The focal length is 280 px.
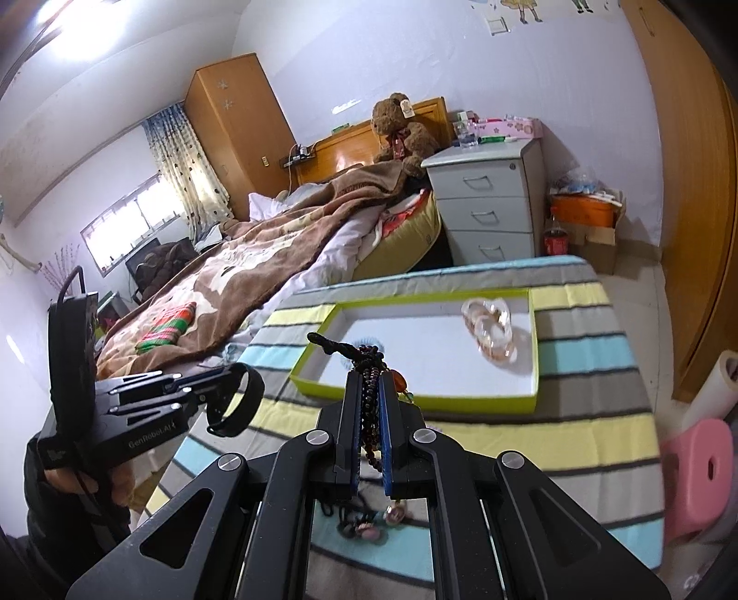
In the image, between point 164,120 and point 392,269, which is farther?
point 164,120

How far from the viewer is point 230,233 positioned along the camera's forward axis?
195.3cm

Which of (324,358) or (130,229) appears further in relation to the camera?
(130,229)

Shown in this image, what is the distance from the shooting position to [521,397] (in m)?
0.207

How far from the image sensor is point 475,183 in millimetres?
906

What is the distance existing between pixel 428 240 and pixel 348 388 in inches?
42.36

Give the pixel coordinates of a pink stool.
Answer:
(697,466)

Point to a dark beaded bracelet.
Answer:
(367,365)

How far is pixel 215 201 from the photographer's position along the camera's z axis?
7.881 ft

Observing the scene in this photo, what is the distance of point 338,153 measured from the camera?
5.858 ft

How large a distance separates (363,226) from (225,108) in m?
1.850

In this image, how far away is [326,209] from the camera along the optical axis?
118.6 centimetres

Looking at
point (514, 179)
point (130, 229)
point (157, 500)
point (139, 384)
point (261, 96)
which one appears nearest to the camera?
point (139, 384)

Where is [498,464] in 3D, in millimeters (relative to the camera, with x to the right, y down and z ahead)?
(36, 42, 64)

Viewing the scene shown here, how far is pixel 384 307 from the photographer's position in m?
0.407

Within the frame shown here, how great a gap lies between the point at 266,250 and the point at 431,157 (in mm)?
855

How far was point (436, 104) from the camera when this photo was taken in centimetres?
110.3

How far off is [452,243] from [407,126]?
1.907 feet

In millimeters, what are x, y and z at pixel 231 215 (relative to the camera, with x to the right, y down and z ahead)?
(-1378, -959, 2552)
